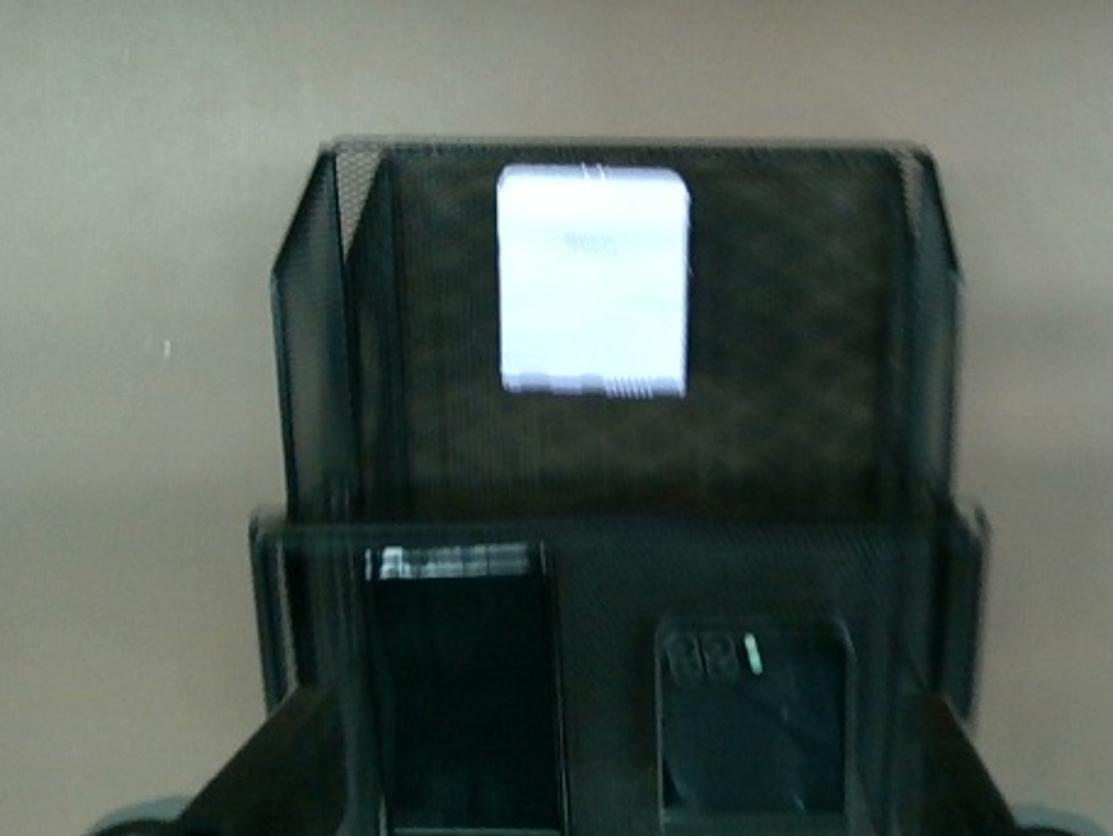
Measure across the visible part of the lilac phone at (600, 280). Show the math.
Physical size ≈ 7.7 cm
Endpoints: (498, 280), (688, 280)
Apparent size = 688 - 498 = 190 px
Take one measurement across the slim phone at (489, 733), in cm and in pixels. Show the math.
Physical size ≈ 6.8 cm
Endpoints: (377, 740), (562, 730)
Apparent size = sqrt((562 - 377)^2 + (740 - 730)^2) = 185 px
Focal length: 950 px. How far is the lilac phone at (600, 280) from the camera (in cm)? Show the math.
Distance from the camera = focal length * physical size / apparent size = 950 * 7.7 / 190 = 38.5 cm
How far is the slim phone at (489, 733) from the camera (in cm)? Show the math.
Distance from the camera = focal length * physical size / apparent size = 950 * 6.8 / 185 = 34.9 cm
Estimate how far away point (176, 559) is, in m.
0.48
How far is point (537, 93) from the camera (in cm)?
44.2
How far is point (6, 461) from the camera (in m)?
0.47
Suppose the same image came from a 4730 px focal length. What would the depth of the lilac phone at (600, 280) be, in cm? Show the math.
Distance from the camera = focal length * physical size / apparent size = 4730 * 7.7 / 190 = 191.7 cm
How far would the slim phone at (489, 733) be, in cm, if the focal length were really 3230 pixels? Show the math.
Distance from the camera = focal length * physical size / apparent size = 3230 * 6.8 / 185 = 118.7 cm
